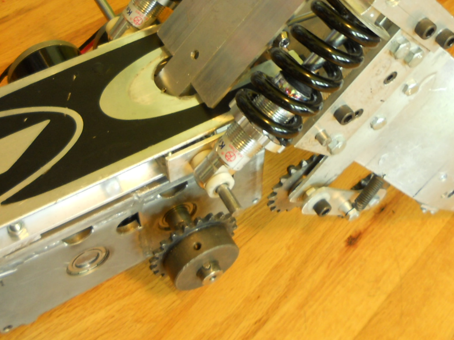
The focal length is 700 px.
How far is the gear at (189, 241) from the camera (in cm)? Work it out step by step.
Edges: (153, 252), (238, 252)
Actual size ≈ 6.1 cm
Size in the image = 238 - 153 = 85 px
Distance = focal length · actual size / size in the image = 700 · 6.1 / 85 = 50.2 cm
